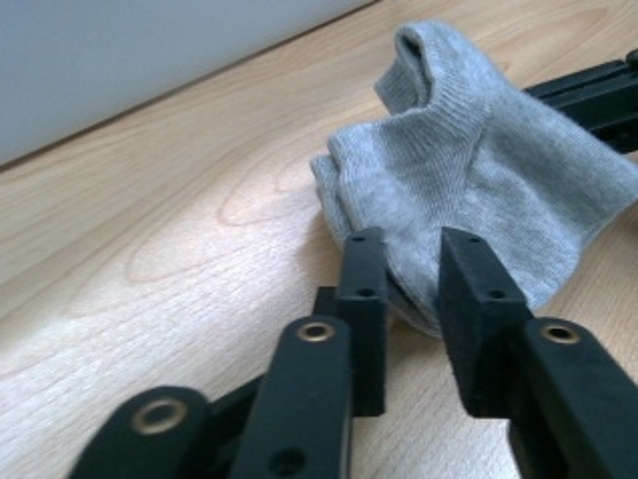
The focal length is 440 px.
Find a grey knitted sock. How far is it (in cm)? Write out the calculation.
Pixel: (476, 163)
Edges: (363, 124), (567, 277)
Span in pixels = sqrt((567 - 363)^2 + (277 - 124)^2) = 255 px
Actual span: about 6.2 cm
Depth = focal length * actual span / span in pixels = 440 * 6.2 / 255 = 10.7 cm
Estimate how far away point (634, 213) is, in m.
0.181
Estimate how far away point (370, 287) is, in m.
0.071
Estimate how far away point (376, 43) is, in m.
0.207
